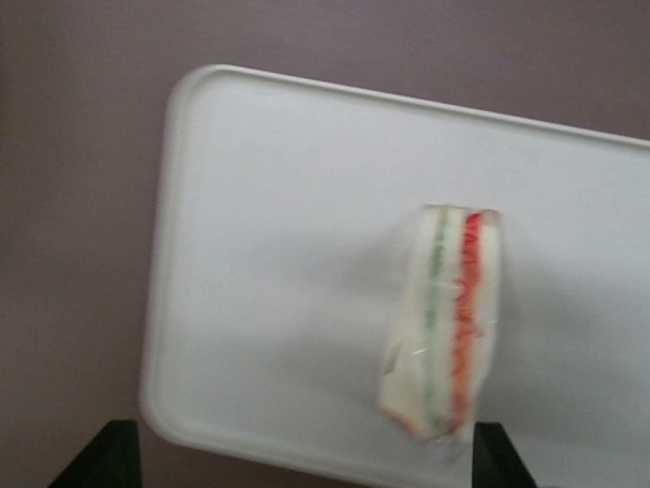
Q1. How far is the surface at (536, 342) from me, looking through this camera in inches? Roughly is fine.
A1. 15 inches

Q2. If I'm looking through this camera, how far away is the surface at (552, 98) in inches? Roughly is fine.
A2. 13 inches

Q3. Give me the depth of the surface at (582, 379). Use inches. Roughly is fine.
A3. 15 inches

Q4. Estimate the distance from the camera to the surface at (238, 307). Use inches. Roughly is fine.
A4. 16 inches

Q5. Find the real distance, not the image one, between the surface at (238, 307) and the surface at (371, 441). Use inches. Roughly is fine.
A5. 5 inches

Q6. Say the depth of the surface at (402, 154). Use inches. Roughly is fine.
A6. 14 inches

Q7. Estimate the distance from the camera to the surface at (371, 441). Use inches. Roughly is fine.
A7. 16 inches

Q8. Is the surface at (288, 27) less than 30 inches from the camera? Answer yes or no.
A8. yes

